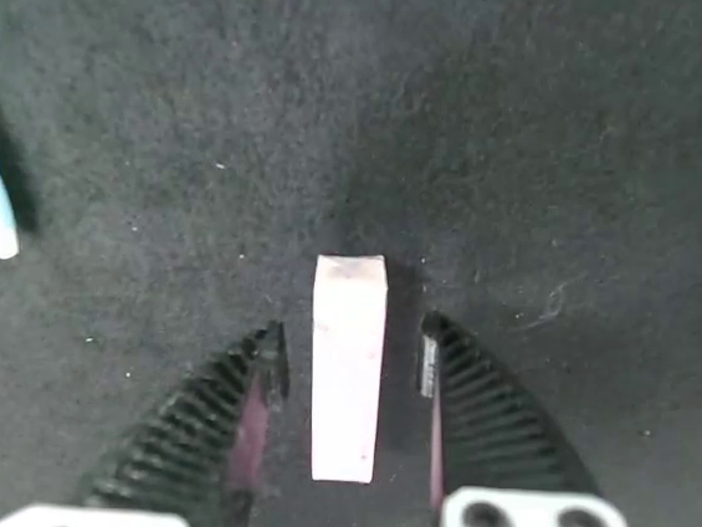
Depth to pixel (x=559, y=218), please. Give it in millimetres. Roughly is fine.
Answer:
128 millimetres
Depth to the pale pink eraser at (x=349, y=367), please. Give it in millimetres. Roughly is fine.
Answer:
127 millimetres
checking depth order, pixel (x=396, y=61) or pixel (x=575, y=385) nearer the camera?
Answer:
pixel (x=396, y=61)
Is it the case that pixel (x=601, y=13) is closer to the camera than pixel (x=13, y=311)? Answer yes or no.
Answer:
yes
